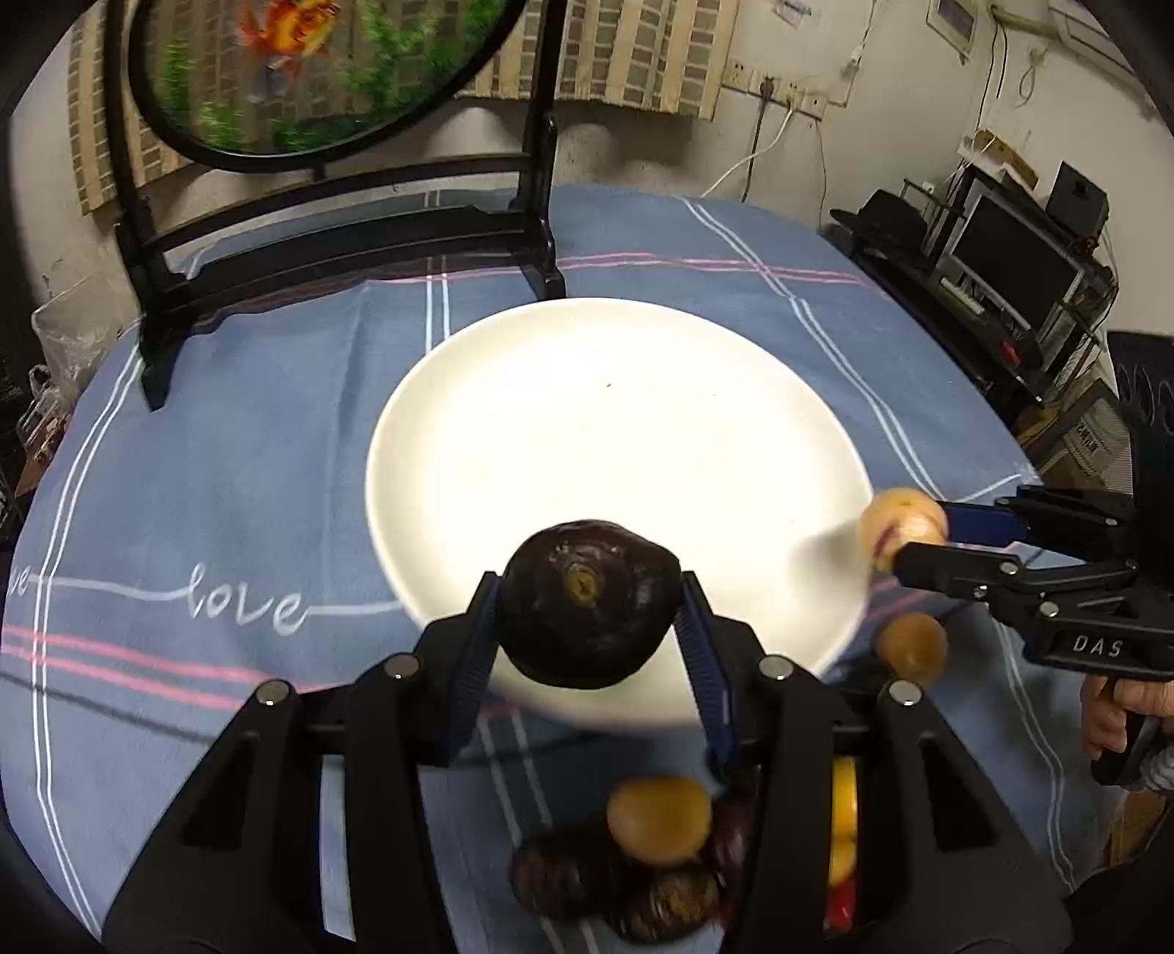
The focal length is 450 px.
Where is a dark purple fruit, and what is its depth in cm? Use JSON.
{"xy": [588, 597], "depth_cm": 10.4}
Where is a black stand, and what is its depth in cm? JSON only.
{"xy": [242, 269], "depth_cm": 26.2}
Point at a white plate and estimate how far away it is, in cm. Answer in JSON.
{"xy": [637, 415], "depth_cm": 26.2}
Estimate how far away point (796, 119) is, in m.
0.817
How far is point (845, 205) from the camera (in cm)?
103.8
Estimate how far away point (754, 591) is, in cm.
19.9
